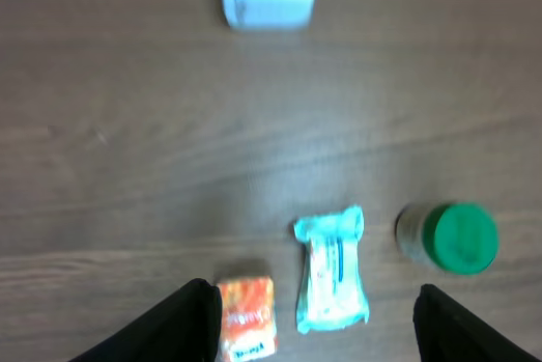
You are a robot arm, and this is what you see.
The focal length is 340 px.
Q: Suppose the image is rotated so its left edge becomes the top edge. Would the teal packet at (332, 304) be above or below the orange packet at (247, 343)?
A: below
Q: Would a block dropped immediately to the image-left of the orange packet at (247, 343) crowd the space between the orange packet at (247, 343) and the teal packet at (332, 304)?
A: no
